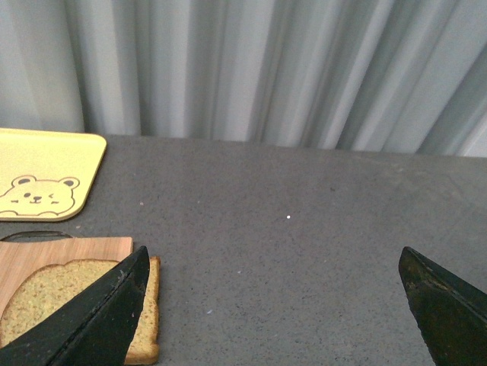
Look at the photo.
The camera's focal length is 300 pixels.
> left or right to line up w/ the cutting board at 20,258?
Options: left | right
left
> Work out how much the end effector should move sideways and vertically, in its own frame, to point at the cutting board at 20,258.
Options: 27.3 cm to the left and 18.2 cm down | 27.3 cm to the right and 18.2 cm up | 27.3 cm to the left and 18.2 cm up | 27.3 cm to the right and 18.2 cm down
27.3 cm to the left and 18.2 cm down
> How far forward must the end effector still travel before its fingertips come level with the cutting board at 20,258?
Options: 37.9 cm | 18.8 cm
18.8 cm
